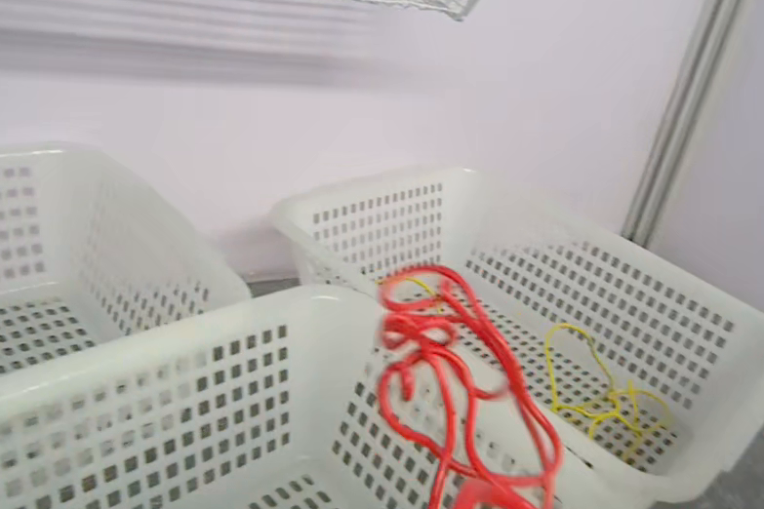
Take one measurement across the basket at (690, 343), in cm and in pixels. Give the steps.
Physical span ≈ 35.0 cm
Edges: (362, 179), (748, 444)
Apparent span = √((748 − 362)² + (444 − 179)²) = 468 px
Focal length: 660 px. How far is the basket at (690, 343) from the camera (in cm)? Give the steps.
Distance = focal length × physical span ÷ apparent span = 660 × 35.0 ÷ 468 = 49.4 cm
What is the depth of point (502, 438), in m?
0.343
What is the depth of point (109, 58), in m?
0.502
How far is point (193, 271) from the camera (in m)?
0.420
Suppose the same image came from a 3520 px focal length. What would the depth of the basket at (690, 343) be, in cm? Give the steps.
Distance = focal length × physical span ÷ apparent span = 3520 × 35.0 ÷ 468 = 263.2 cm
